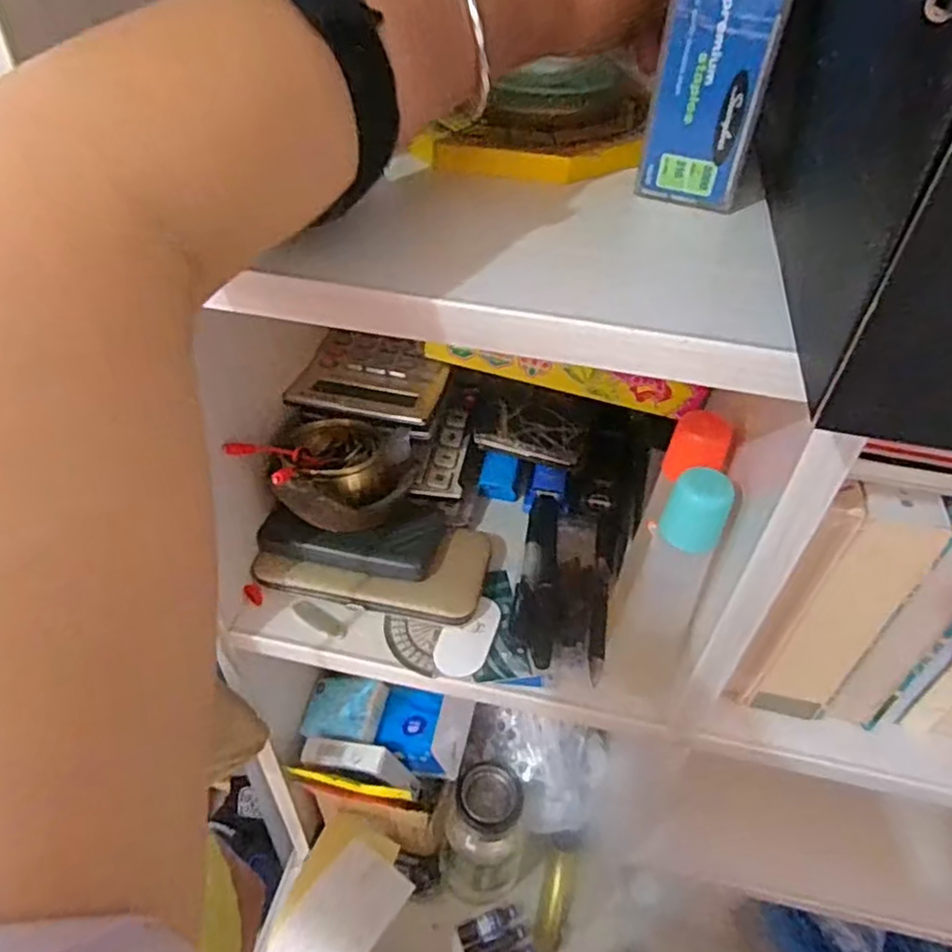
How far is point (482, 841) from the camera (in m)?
0.679
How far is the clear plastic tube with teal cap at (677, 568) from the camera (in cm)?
39.1
